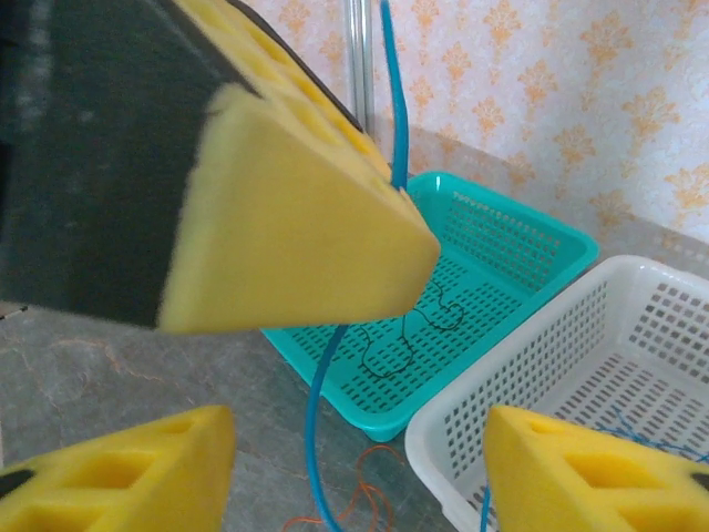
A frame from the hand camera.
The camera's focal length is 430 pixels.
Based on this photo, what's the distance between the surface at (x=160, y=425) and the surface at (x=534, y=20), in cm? 60.9 cm
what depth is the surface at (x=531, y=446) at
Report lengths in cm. 7.2 cm
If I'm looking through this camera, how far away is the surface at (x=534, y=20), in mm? 527 mm
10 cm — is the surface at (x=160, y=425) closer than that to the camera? yes
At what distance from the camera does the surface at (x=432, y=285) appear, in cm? 59.0 cm
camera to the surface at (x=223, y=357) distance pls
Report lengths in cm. 52.0 cm
